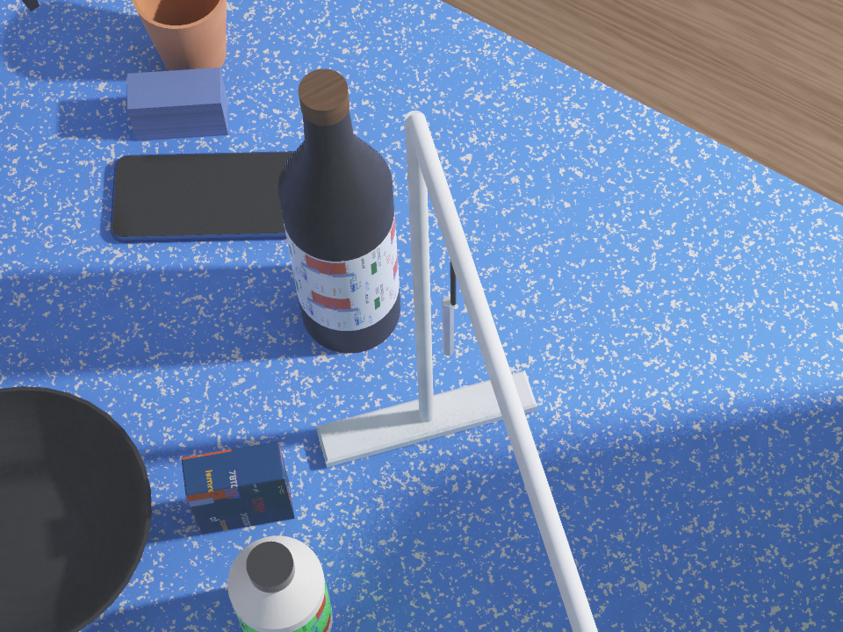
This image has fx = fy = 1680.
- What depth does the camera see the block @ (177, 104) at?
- Maybe 1.31 m.
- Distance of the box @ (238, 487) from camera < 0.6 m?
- no
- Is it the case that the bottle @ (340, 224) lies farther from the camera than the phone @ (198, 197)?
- no
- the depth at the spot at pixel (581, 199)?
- 1.32 m from the camera.
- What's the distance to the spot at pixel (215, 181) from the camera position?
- Looks like 1.32 m.
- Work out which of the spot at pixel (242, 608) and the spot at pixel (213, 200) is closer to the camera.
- The spot at pixel (242, 608) is closer.
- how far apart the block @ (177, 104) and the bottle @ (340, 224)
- It comes to 0.28 m.
